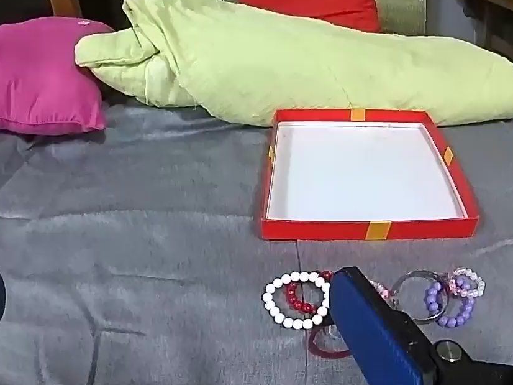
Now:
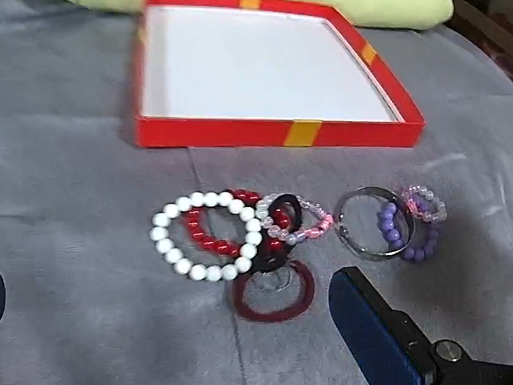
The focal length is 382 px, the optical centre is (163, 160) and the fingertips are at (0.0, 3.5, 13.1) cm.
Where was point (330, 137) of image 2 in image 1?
[400, 232]
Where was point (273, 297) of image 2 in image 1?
[335, 342]
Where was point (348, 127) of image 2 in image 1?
[415, 224]
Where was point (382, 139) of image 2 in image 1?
[443, 232]
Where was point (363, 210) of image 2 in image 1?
[415, 288]
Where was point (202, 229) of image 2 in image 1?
[295, 296]
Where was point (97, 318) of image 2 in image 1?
[219, 346]
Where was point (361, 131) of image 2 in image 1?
[425, 227]
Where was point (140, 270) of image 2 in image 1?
[251, 319]
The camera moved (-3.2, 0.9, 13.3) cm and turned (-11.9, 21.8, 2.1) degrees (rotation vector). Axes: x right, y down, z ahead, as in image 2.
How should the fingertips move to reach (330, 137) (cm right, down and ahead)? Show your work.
Same point in image 1: (400, 232)
Lens distortion: too large to triangulate
Depth by eye ≈ 29.4 cm
Right of the camera ≈ 13.8 cm
Down from the camera ≈ -1.9 cm
From the fingertips = (right, down, depth) - fingertips = (13.8, -1.9, 29.4) - (0.0, 3.5, 13.1) = (13.8, -5.4, 16.3) cm
Between the fingers? no
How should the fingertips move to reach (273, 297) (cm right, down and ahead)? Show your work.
Same point in image 1: (335, 342)
Lens distortion: too large to triangulate
Depth by eye ≈ 21.4 cm
Right of the camera ≈ 6.7 cm
Down from the camera ≈ 8.3 cm
From the fingertips = (right, down, depth) - fingertips = (6.7, 8.3, 21.4) - (0.0, 3.5, 13.1) = (6.7, 4.8, 8.3) cm
Between the fingers? no
